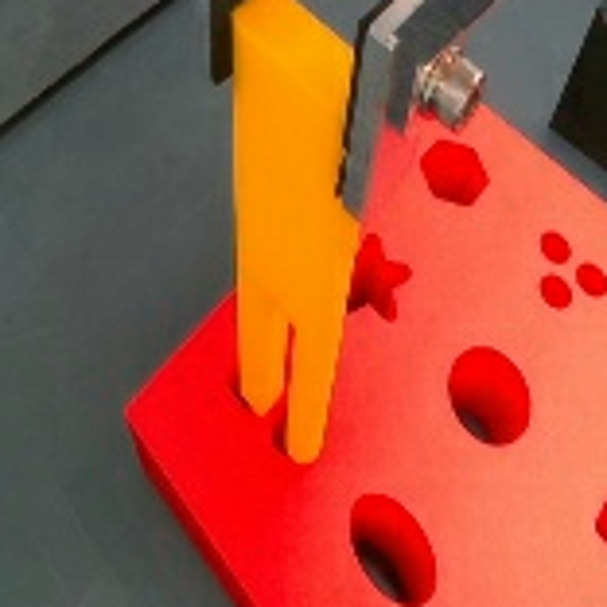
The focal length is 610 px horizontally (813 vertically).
Q1. Judging from the image, how far is the surface at (468, 464) from the surface at (461, 91), in centimetres? Format: JSON
A1. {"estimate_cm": 17.3}

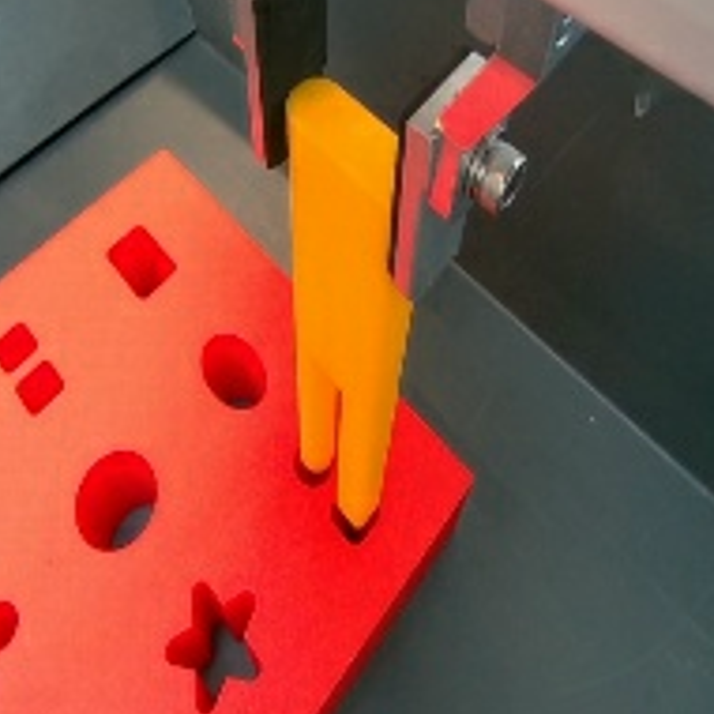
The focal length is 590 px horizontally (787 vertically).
Q2. Judging from the image, how far is the surface at (392, 358) from the surface at (640, 152), in centimetres? Format: JSON
A2. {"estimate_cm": 17.7}

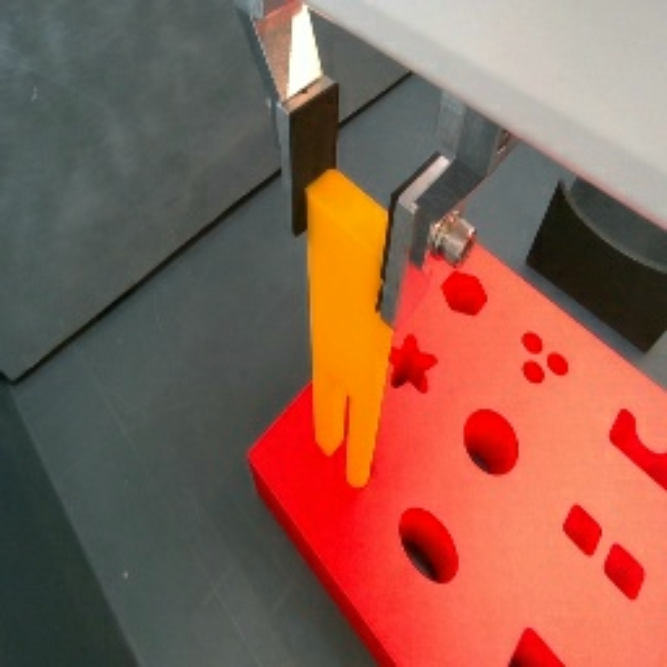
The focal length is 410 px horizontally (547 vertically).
Q3. Judging from the image, how far is the surface at (439, 475) from the surface at (95, 342), in centimetres? Format: JSON
A3. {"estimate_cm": 30.3}

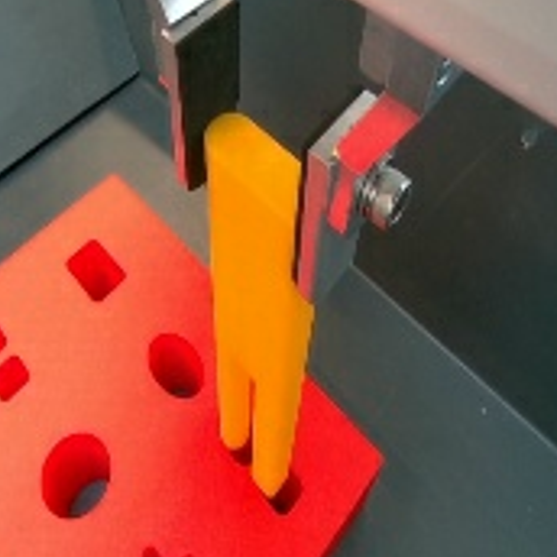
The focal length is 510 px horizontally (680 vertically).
Q4. Judging from the image, how far is the surface at (338, 4) from the surface at (467, 497), in centimetres? Format: JSON
A4. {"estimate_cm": 24.4}

